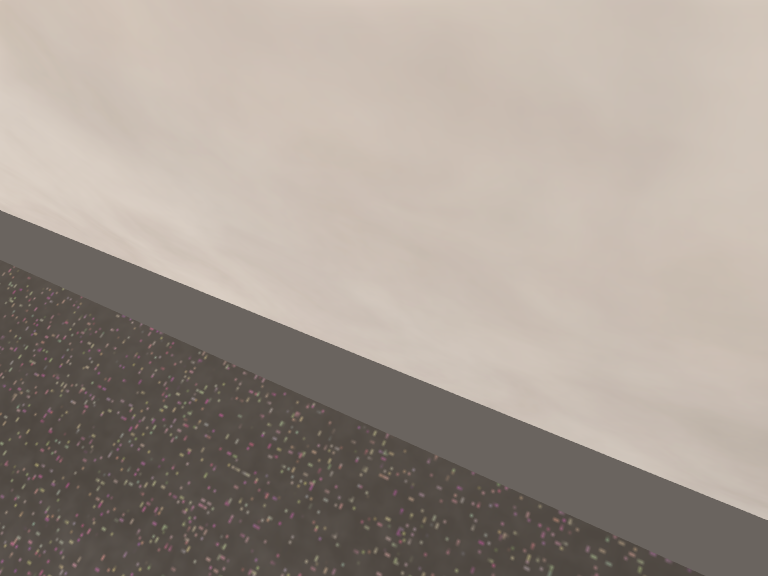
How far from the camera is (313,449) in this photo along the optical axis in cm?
139.6

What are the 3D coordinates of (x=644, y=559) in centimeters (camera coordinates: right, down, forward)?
(52.5, 54.7, 117.1)

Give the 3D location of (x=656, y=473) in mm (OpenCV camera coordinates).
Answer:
(573, 390, 1223)

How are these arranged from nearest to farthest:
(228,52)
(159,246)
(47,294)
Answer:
(228,52)
(159,246)
(47,294)

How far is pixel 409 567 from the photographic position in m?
1.24

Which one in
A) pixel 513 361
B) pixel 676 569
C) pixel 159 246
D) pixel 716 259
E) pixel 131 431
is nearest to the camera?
pixel 716 259

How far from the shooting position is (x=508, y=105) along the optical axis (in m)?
0.47

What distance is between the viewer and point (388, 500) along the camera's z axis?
4.305 ft

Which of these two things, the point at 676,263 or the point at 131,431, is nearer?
the point at 676,263

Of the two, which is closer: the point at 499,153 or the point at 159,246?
the point at 499,153

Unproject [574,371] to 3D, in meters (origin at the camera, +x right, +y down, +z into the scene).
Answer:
(0.302, 0.132, 0.921)

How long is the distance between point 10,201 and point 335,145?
60.54 inches

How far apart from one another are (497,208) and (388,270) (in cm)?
31.1

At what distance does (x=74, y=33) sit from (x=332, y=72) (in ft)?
1.20

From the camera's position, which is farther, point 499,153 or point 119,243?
point 119,243

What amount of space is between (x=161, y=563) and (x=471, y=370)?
853 millimetres

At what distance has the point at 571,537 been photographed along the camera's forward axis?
121.2cm

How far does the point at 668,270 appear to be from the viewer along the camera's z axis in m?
0.57

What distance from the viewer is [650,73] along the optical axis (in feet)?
1.27

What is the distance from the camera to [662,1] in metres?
0.34

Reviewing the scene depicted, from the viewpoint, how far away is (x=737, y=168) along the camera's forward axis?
0.43 m

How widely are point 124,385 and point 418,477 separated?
83.4 cm

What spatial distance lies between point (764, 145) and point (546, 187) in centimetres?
18.2
